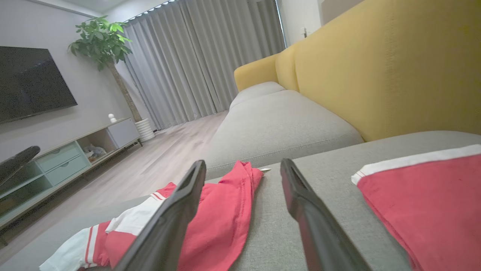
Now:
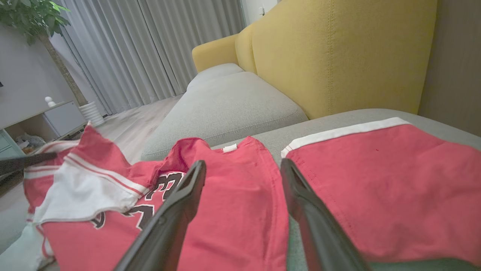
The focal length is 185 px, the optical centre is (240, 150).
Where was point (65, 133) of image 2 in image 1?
[122, 145]
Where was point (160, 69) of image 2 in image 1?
[204, 89]
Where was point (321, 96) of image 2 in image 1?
[378, 116]
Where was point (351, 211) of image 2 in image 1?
[440, 243]
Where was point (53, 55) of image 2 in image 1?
[117, 78]
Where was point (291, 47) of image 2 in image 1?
[342, 68]
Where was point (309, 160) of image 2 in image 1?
[385, 188]
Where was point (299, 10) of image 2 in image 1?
[353, 32]
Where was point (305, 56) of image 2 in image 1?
[360, 77]
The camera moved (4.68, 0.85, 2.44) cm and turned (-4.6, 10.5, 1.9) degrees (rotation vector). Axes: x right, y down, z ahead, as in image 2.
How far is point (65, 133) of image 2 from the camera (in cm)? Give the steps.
Same point in image 1: (122, 145)
Lens distortion: too large to triangulate
Estimated depth ≈ 215.7 cm
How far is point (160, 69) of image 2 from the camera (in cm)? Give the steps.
Same point in image 1: (204, 89)
Lens distortion: small
With the camera's turn undone = (204, 89) rotated by (4.6, -10.5, -1.9) degrees = (163, 70)
Parallax in x = 163 - 160 = 3 px, too small to triangulate
Estimated depth ≈ 323.1 cm
